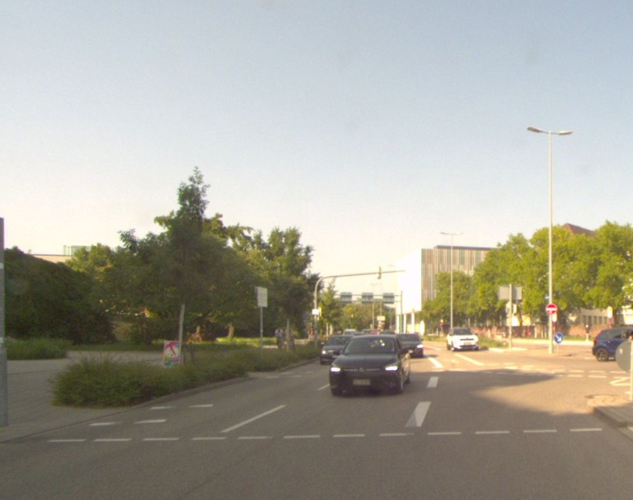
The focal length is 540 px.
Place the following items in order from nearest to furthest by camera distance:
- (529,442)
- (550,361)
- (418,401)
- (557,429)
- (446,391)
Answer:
1. (529,442)
2. (557,429)
3. (418,401)
4. (446,391)
5. (550,361)

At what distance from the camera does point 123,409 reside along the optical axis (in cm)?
1239

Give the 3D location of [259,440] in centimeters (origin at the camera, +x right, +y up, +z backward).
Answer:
(-82, -297, -859)

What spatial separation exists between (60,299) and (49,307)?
111 inches

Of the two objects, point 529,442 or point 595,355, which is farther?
point 595,355

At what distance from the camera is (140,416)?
38.9 feet

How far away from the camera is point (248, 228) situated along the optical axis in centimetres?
5679

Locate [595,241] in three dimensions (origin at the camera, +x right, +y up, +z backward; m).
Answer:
(39.03, 1.66, -70.33)

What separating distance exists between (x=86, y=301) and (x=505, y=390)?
117ft

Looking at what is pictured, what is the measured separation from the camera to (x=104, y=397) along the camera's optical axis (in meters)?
12.5

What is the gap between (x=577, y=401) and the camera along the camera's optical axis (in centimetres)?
1040

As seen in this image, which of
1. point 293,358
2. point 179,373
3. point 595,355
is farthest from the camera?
point 293,358

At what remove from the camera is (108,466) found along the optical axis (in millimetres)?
7571

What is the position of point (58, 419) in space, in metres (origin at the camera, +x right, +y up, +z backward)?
(-4.80, -3.38, -11.77)

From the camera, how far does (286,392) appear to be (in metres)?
15.3

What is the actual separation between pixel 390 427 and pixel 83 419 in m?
6.32

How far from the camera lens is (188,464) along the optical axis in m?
7.33

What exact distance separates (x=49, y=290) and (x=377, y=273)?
20.4 metres

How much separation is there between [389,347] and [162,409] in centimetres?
555

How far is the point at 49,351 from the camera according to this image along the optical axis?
27620mm

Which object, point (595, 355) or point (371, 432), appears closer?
point (371, 432)

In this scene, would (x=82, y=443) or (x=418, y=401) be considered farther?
(x=418, y=401)

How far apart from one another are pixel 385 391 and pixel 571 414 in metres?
4.41
